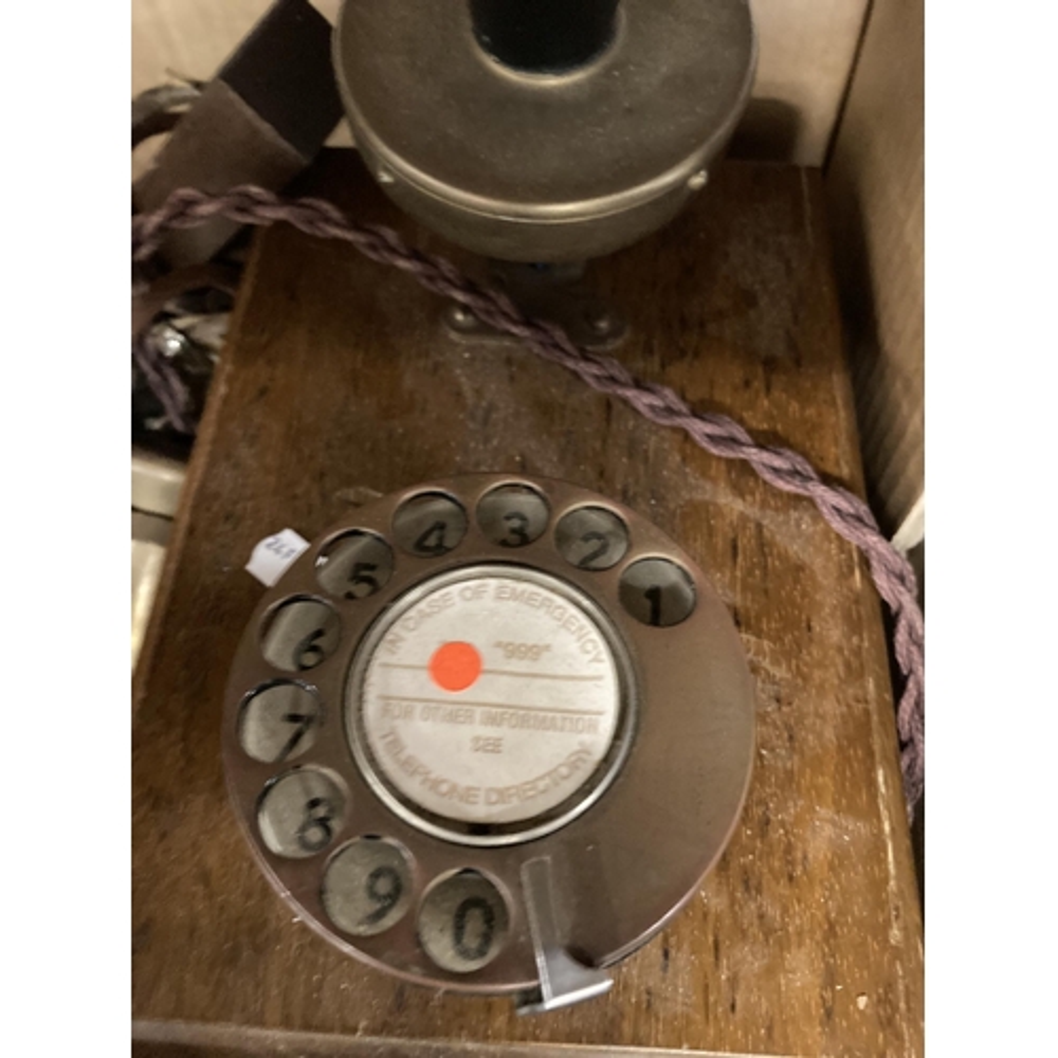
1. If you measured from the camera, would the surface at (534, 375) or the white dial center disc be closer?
The white dial center disc.
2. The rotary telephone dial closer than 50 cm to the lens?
Yes.
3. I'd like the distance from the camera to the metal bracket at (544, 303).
About 28.0 cm.
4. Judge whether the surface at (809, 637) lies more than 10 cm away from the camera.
Yes.
